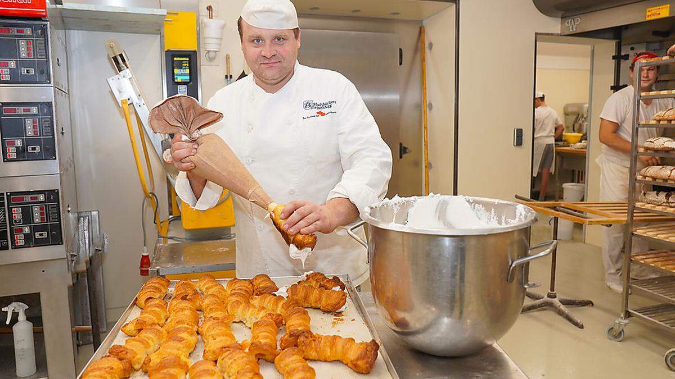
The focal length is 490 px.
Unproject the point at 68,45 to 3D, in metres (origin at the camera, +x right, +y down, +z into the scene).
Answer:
(-1.63, -0.87, 2.96)

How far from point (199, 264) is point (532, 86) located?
136 inches

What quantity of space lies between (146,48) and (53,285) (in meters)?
1.52

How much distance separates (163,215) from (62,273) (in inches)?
34.1

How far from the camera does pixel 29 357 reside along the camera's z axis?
254 cm

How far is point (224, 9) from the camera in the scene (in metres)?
3.15

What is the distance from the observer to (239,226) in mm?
1909

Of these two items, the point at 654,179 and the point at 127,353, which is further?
the point at 654,179

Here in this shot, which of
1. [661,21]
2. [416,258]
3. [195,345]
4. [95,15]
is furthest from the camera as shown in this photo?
[661,21]

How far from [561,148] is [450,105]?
160 inches

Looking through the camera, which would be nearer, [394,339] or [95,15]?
[394,339]

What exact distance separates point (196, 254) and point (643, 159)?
3139 millimetres

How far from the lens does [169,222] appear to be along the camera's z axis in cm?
310

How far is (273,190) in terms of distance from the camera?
1.77 m

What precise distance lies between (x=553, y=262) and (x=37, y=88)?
3.22 meters

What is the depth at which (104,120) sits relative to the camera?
10.2 ft

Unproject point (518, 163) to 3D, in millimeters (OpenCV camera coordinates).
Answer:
(1654, -242, 4480)

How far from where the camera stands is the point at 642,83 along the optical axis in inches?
142

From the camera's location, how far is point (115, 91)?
9.86 ft

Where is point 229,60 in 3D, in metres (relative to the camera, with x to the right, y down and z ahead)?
(-0.69, -0.82, 3.10)

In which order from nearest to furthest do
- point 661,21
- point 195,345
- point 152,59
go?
point 195,345, point 152,59, point 661,21

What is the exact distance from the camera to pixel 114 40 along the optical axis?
9.46ft

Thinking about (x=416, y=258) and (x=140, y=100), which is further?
(x=140, y=100)
